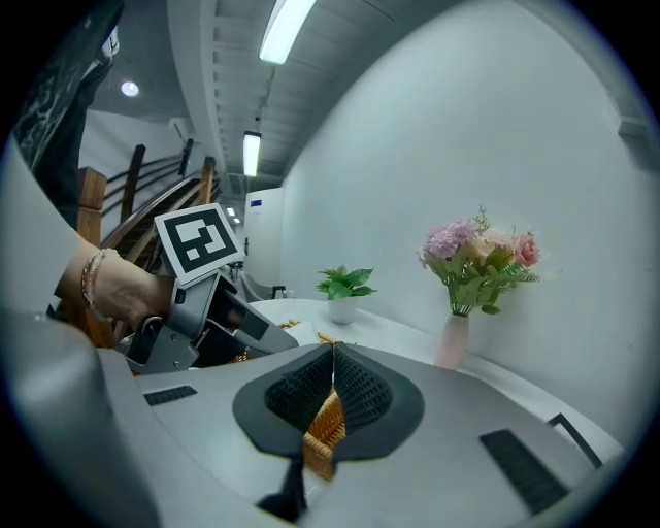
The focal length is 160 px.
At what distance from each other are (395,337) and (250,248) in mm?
3363

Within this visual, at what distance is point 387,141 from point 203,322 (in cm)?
82.5

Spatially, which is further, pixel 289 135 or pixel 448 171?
pixel 289 135

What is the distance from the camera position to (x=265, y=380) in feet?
0.198

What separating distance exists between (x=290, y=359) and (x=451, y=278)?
1.037 feet

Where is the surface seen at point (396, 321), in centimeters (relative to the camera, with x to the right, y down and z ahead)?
(24.1, 21.9, 54.4)

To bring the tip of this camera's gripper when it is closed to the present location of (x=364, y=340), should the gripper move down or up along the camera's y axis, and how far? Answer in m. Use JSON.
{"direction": "down", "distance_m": 0.169}

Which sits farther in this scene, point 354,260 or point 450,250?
point 354,260

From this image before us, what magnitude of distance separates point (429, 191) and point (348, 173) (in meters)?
0.561

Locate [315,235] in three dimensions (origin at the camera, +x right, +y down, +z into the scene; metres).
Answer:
(-0.147, -0.231, 1.283)

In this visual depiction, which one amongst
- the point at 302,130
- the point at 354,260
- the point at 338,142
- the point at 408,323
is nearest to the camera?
the point at 408,323

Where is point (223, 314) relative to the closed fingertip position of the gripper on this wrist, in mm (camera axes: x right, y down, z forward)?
(-96, -5, 19)

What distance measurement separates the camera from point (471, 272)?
21.5 cm

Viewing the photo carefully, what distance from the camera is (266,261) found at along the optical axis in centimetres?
298.6

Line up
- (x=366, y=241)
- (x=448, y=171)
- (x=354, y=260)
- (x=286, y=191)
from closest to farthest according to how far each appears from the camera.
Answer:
(x=448, y=171) < (x=366, y=241) < (x=354, y=260) < (x=286, y=191)

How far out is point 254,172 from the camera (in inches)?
99.87

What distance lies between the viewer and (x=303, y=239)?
1573 mm

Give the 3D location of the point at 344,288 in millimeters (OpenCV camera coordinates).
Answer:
(35, 72, 442)

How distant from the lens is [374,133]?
63.1cm

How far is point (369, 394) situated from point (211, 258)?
0.153 metres

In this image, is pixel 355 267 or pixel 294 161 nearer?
pixel 355 267

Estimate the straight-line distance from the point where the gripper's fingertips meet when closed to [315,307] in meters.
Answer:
0.576

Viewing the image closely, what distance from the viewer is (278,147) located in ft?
7.820

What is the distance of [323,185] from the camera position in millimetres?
1165

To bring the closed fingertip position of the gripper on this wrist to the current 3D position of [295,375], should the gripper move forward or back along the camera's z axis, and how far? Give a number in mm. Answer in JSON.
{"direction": "back", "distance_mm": 36}

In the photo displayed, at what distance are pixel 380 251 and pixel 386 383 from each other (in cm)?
60.6

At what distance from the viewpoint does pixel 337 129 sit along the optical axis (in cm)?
96.7
